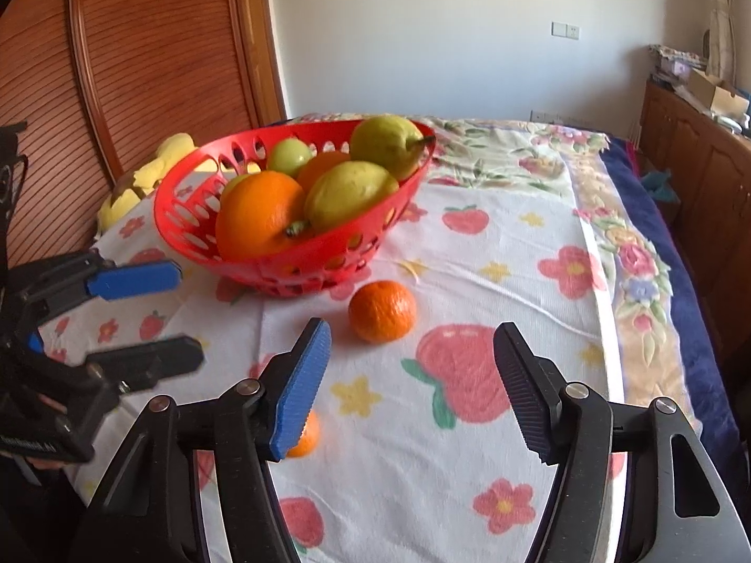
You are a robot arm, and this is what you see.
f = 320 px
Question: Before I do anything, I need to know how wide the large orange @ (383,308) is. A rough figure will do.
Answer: 5 cm

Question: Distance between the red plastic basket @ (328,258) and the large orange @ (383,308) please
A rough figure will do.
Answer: 5 cm

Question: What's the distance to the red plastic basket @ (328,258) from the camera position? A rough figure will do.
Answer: 19 cm

